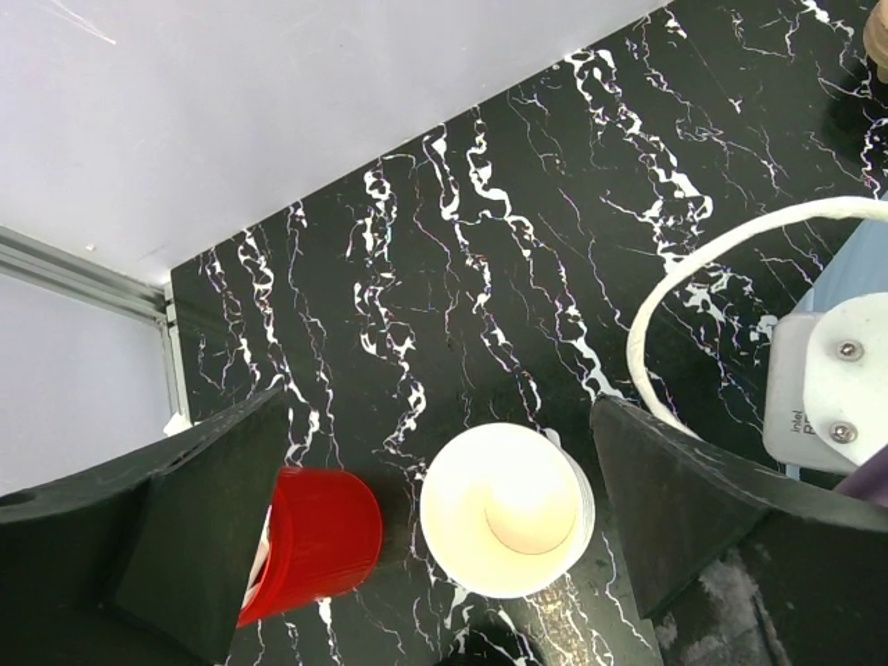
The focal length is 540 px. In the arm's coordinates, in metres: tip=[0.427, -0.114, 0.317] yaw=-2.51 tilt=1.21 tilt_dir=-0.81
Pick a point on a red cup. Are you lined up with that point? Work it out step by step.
Red cup: at (325, 523)
Spot straight below the gripper: (546, 466)
Offset right in the image ≈ -0.163 m
Offset up in the image ≈ -0.035 m
Image right, in the arm's axes = (cos(yaw), sin(yaw)) = (cos(-2.51), sin(-2.51)) = (-0.807, -0.590)
Image up, in the arm's axes = (-sin(yaw), cos(yaw)) = (0.590, -0.807)
Move = offset right × image right + offset up × image up = -0.163 × (-0.807, -0.590) + (-0.035) × (0.590, -0.807) = (0.111, 0.124) m
Goal = tip + move = (0.427, -0.114) + (0.111, 0.124) = (0.538, 0.010) m
Length of the move = √(0.111² + 0.124²) = 0.166 m
Lined up (within 0.02 m)? 0.166 ≥ 0.02, so no
